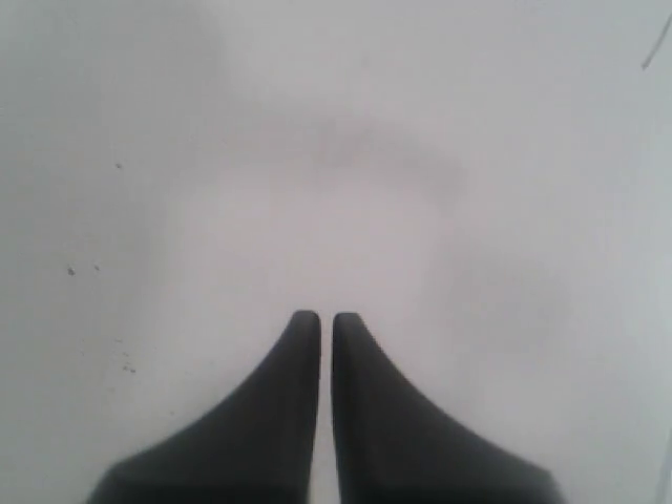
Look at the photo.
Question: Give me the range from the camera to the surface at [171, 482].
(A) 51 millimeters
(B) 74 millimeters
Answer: (A)

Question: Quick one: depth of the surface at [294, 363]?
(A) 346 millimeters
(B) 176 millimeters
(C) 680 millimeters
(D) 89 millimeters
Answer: (D)

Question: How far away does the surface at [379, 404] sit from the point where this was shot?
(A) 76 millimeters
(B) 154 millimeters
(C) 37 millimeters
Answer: (A)

